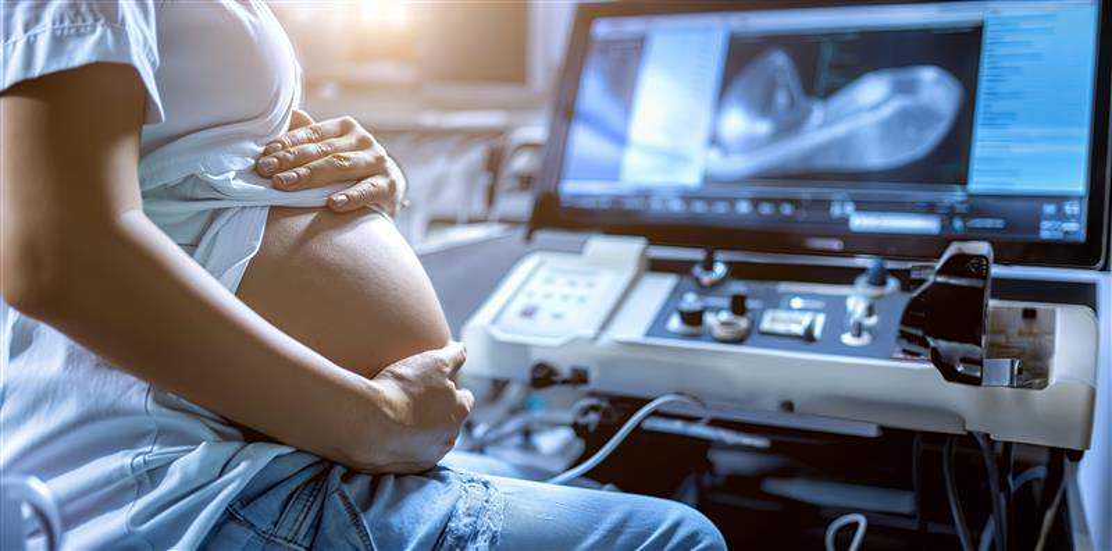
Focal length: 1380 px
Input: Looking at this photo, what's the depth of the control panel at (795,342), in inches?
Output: Close to 51.5 in.
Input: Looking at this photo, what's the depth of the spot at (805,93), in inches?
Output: Close to 57.5 in.
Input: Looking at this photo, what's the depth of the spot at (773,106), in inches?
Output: Close to 57.7 in.
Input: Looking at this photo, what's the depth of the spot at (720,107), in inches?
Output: Close to 58.7 in.
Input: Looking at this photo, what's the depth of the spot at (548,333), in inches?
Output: Close to 54.3 in.
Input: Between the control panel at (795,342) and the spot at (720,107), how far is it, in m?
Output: Around 0.310 m.
